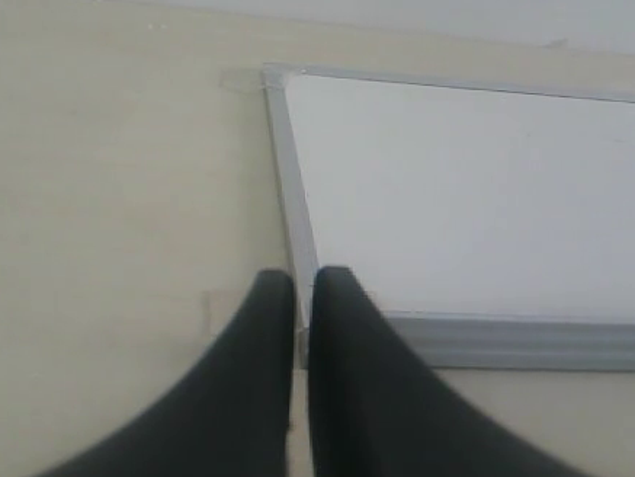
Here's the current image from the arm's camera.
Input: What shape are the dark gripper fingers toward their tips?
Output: Tapered, narrowing at the tips
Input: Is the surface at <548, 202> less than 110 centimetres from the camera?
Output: Yes
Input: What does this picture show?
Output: A dark gripper is in front of a pale beige surface with a gray-framed white panel, which looks like a whiteboard, on the right.
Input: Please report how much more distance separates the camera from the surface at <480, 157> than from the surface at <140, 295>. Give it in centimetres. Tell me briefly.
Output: Looks like 13.0 centimetres.
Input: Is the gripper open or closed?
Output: Closed, or nearly closed
